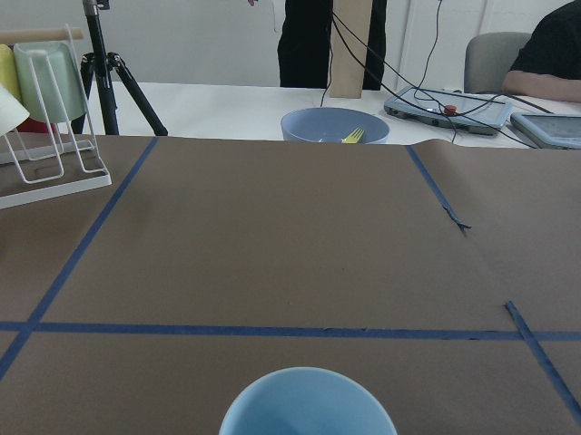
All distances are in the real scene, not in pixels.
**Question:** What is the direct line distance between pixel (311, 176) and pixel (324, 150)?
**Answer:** Approx. 8.9cm.

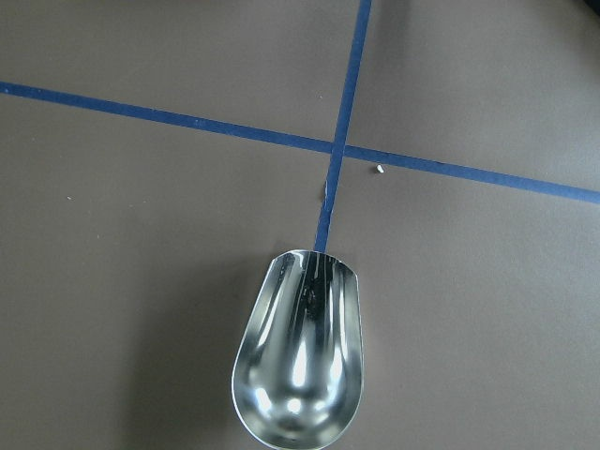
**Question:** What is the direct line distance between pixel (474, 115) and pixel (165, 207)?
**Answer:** Approx. 27.5cm.

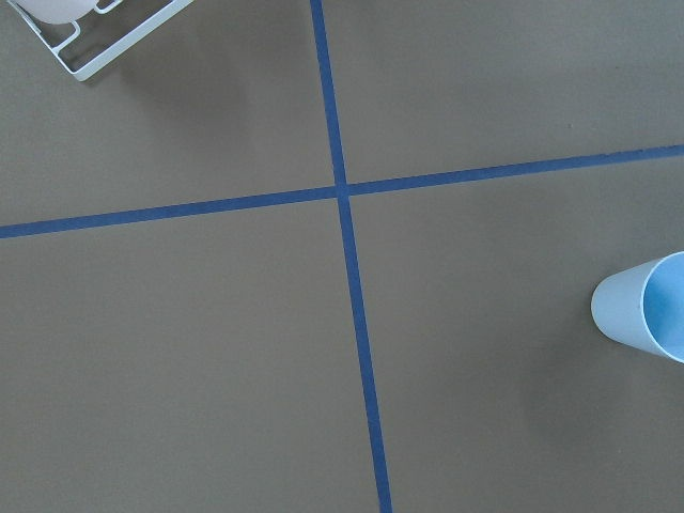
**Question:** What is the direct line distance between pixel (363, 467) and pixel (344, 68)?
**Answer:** Approx. 33.0cm.

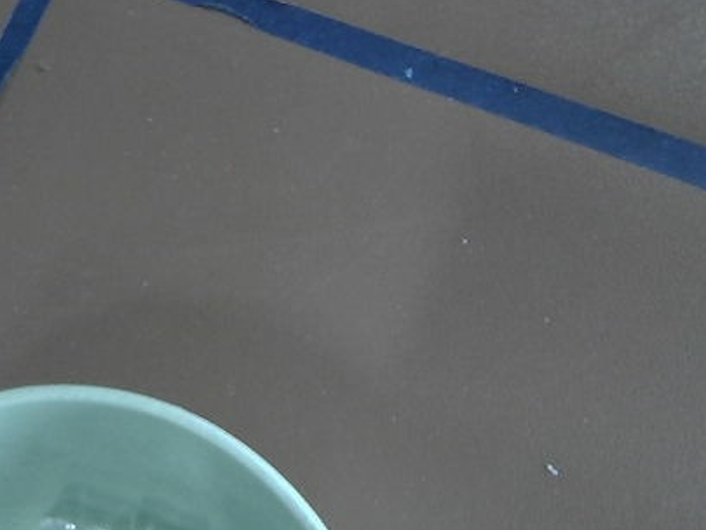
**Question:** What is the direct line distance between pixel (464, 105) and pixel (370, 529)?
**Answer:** Approx. 11.1cm.

